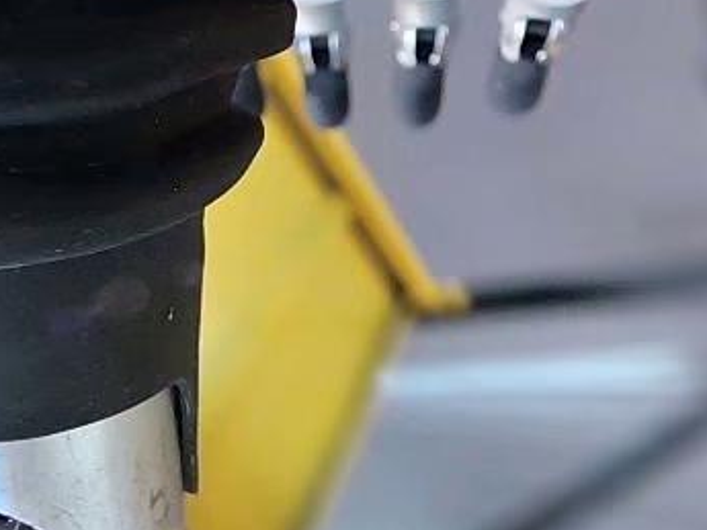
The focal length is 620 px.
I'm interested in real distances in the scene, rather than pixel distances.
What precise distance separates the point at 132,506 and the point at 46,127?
0.207ft

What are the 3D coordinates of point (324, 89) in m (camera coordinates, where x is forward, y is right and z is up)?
(0.191, -0.009, 0.056)

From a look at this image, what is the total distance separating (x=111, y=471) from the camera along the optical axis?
91 mm

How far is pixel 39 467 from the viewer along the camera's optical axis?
84 mm

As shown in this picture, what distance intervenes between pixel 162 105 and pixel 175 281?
26 millimetres

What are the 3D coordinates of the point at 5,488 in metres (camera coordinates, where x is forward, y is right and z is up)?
(0.083, -0.046, -0.029)

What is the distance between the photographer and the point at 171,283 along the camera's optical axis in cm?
8.2

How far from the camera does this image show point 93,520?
9.3 cm

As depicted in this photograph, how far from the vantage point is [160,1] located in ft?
0.176

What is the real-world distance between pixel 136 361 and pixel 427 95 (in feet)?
0.502

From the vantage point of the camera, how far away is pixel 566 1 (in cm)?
15.6

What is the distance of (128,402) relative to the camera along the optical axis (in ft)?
0.283

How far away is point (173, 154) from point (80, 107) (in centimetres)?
1.4

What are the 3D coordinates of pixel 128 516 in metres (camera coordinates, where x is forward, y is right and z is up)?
(0.097, -0.034, -0.038)

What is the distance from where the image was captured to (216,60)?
6.0 cm

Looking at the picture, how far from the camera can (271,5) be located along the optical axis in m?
0.066

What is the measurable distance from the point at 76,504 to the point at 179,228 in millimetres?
43
